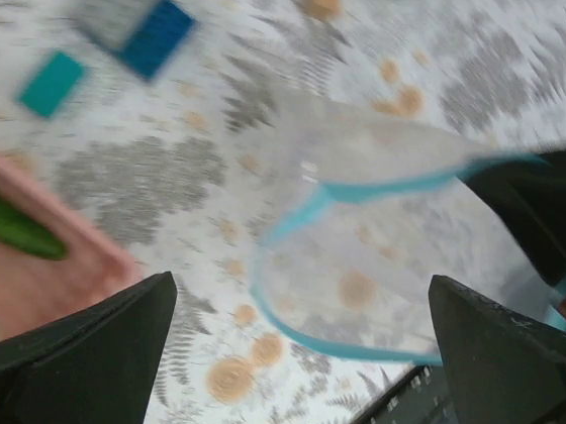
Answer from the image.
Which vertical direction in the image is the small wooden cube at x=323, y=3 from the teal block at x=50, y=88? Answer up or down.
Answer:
up
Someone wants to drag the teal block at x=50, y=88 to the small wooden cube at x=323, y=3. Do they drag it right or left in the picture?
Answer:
right
